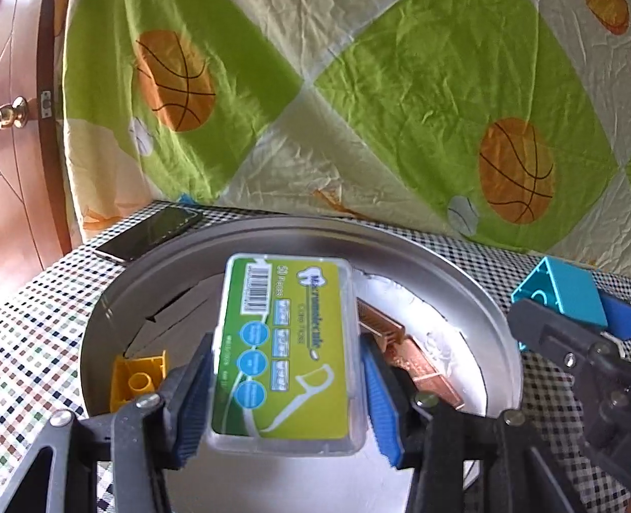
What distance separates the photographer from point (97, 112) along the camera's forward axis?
383mm

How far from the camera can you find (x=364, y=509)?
0.397 ft

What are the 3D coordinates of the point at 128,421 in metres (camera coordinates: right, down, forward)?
(-0.046, 0.042, 0.059)

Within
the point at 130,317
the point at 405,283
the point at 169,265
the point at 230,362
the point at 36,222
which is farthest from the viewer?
the point at 36,222

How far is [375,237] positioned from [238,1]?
367mm

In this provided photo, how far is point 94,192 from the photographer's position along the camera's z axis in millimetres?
439

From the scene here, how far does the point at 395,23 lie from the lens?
0.973ft

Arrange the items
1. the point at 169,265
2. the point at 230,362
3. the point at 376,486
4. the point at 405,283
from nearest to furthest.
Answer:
the point at 230,362 < the point at 376,486 < the point at 169,265 < the point at 405,283

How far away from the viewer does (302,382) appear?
9.2 centimetres

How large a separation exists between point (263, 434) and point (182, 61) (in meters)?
0.454

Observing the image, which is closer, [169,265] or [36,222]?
[169,265]

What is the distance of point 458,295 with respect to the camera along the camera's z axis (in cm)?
23.9

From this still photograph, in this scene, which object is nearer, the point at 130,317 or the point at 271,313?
the point at 271,313

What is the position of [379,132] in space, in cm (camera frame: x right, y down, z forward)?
(8.8, -16.5, 38.5)

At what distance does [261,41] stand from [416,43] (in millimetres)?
203

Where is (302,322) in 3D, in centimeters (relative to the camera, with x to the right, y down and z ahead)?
(-0.4, 2.3, 10.6)

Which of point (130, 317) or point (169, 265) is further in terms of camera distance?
point (169, 265)

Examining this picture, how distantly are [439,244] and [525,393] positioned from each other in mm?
263

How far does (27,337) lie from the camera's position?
0.589ft

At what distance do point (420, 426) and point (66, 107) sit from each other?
590 millimetres

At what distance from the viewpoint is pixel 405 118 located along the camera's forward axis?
36.5 cm

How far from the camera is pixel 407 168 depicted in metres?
0.409

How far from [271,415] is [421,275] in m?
0.215
